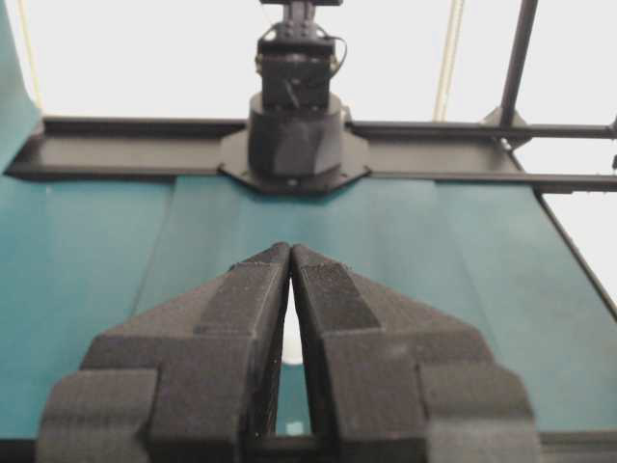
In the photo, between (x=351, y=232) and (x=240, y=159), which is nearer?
(x=351, y=232)

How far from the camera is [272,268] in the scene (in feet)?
0.445

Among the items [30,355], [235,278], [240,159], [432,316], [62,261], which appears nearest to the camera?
[432,316]

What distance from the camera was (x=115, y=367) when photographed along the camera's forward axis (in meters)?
0.088

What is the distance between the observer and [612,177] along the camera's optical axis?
2.539 ft

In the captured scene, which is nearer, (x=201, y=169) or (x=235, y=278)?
(x=235, y=278)

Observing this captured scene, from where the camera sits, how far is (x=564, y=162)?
0.846 meters

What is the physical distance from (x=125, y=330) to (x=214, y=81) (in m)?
0.918

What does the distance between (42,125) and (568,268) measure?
72.6cm

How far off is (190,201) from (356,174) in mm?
208

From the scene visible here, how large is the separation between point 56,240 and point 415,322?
0.618 m

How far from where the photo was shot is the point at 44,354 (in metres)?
0.506

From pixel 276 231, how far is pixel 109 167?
0.259m

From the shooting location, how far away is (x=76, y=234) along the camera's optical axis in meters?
0.663

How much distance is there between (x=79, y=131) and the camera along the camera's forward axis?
893 millimetres

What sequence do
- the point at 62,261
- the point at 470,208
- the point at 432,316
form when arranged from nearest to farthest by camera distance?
the point at 432,316 < the point at 62,261 < the point at 470,208

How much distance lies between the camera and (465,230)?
682 mm

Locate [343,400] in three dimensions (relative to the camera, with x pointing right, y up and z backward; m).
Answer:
(0.006, -0.023, -0.083)

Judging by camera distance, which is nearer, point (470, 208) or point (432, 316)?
point (432, 316)

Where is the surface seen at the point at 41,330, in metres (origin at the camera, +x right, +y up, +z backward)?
(-0.222, -0.089, -0.532)

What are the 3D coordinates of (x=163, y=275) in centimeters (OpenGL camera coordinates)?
(-13.0, -4.6, -59.6)

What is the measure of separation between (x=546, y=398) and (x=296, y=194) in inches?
14.47

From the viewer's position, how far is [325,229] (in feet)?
2.206
